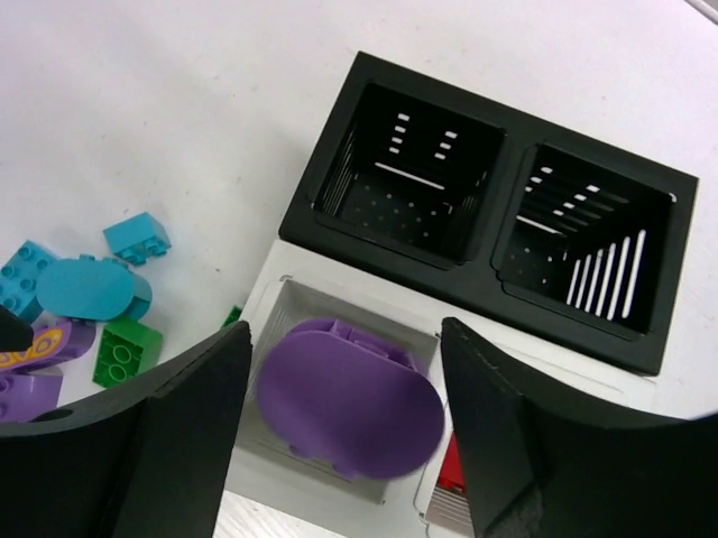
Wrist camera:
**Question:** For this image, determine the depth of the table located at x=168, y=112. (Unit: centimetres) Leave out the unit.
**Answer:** 35.5

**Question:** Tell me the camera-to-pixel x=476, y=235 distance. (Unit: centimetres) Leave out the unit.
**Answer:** 21.0

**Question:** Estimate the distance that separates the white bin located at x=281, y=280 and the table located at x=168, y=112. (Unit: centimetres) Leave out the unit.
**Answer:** 23.6

